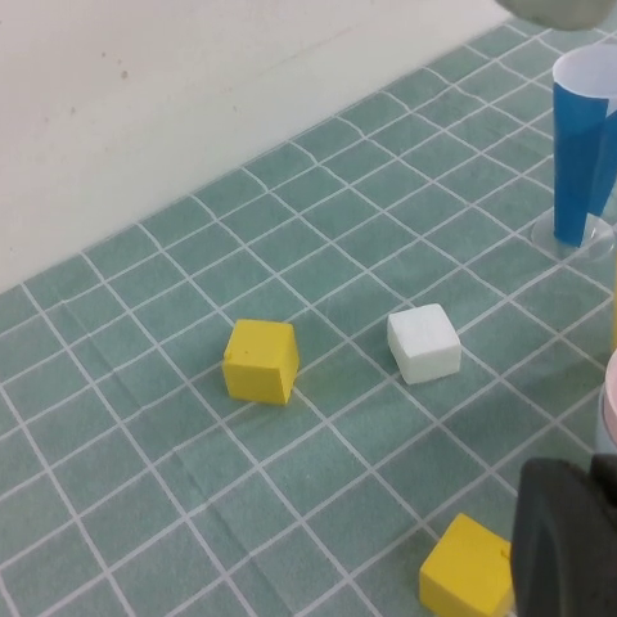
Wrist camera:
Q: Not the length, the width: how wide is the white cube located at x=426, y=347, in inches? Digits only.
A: 1.5
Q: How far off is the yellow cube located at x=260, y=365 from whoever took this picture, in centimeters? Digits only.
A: 45.2
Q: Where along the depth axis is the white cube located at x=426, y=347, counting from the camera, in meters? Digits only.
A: 0.452
